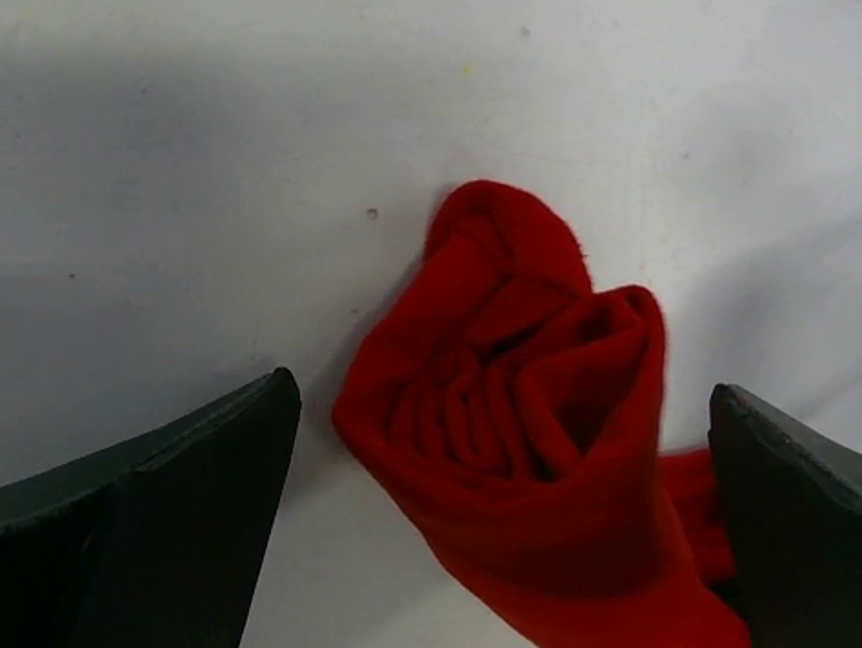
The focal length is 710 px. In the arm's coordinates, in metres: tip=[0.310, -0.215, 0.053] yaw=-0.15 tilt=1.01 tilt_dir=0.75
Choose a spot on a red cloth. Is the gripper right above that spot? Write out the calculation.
Red cloth: pixel (499, 401)
Spot straight below the gripper: (501, 395)
Error right in the picture ~ 0.001 m
Error up in the picture ~ -0.002 m
Picture right, in the arm's axes = (cos(yaw), sin(yaw)) = (cos(-0.15), sin(-0.15)) = (0.989, -0.149)
Picture up, in the arm's axes = (-sin(yaw), cos(yaw)) = (0.149, 0.989)
Move = error right * picture right + error up * picture up = 0.001 * (0.989, -0.149) + (-0.002) * (0.149, 0.989) = (0.001, -0.002) m
Goal = tip + move = (0.310, -0.215) + (0.001, -0.002) = (0.311, -0.217) m
Distance to move = sqrt(0.001**2 + (-0.002)**2) = 0.002 m
Lined up (within 0.02 m)? 0.002 < 0.02, so yes
